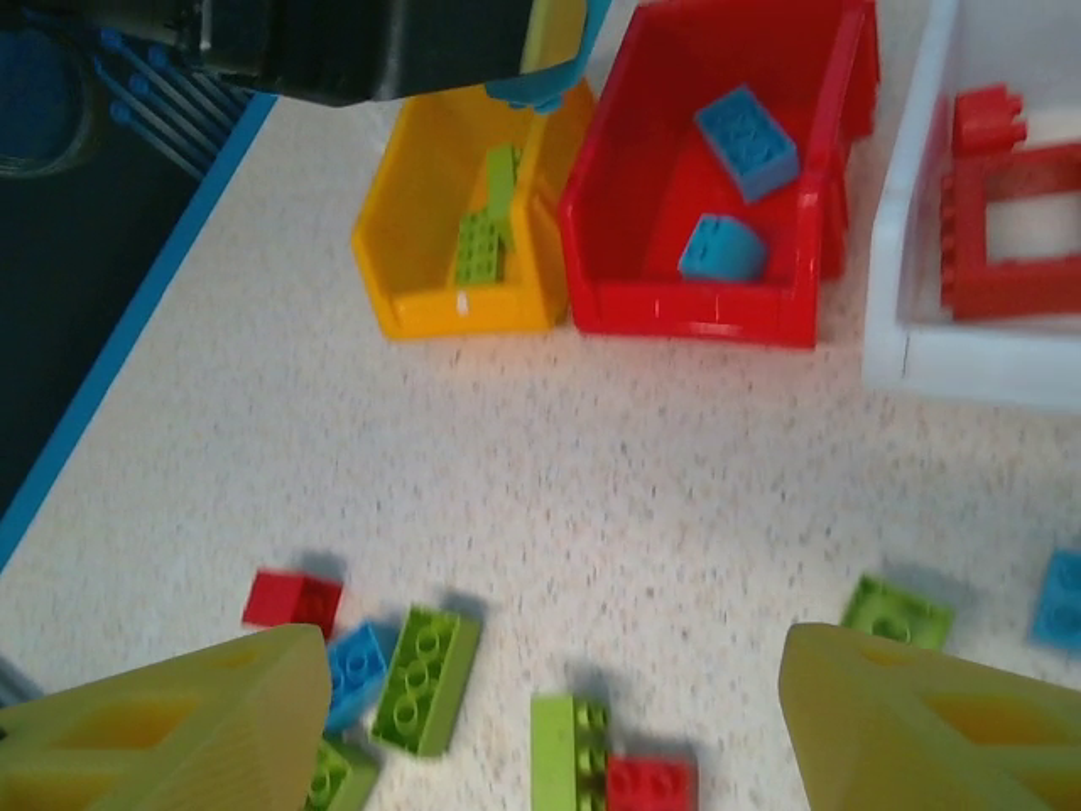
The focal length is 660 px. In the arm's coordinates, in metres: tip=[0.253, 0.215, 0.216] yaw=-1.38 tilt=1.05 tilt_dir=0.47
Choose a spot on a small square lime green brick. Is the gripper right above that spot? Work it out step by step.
Small square lime green brick: pixel (884, 609)
Where the gripper would land: (788, 743)
Error right in the image ≈ 0.044 m
Error up in the image ≈ 0.041 m
Image right, in the arm's axes = (cos(yaw), sin(yaw)) = (cos(-1.38), sin(-1.38)) = (0.190, -0.982)
Image up, in the arm's axes = (-sin(yaw), cos(yaw)) = (0.982, 0.190)
Move = error right × image right + error up × image up = 0.044 × (0.190, -0.982) + 0.041 × (0.982, 0.190) = (0.049, -0.035) m
New position = tip + move = (0.253, 0.215) + (0.049, -0.035) = (0.302, 0.180) m
Distance to move = √(0.049² + (-0.035)²) = 0.060 m
Lined up (within 0.02 m)? 0.060 ≥ 0.02, so no
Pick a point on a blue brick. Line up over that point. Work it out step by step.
Blue brick: pixel (749, 142)
Where the gripper would land: (788, 743)
Error right in the image ≈ 0.038 m, ignoring height (the point only appears left of the landing spot because of the viewpoint)
Error up in the image ≈ 0.287 m
Image right, in the arm's axes = (cos(yaw), sin(yaw)) = (cos(-1.38), sin(-1.38)) = (0.190, -0.982)
Image up, in the arm's axes = (-sin(yaw), cos(yaw)) = (0.982, 0.190)
Move = error right × image right + error up × image up = 0.038 × (0.190, -0.982) + 0.287 × (0.982, 0.190) = (0.289, 0.017) m
New position = tip + move = (0.253, 0.215) + (0.289, 0.017) = (0.542, 0.232) m
Distance to move = √(0.289² + 0.017²) = 0.289 m
Lined up before the move (within 0.02 m)? 0.289 ≥ 0.02, so no
